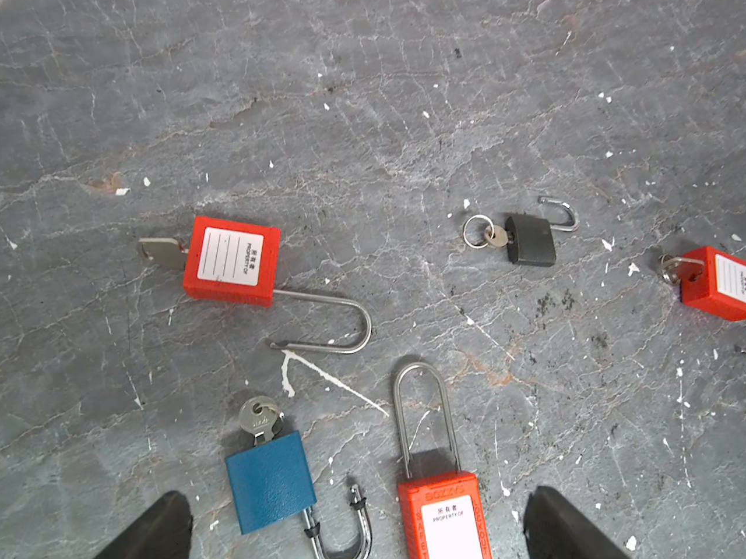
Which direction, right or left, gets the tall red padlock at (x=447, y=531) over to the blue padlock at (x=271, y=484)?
Left
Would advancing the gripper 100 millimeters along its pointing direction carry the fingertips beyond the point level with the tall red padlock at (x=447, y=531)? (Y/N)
Y
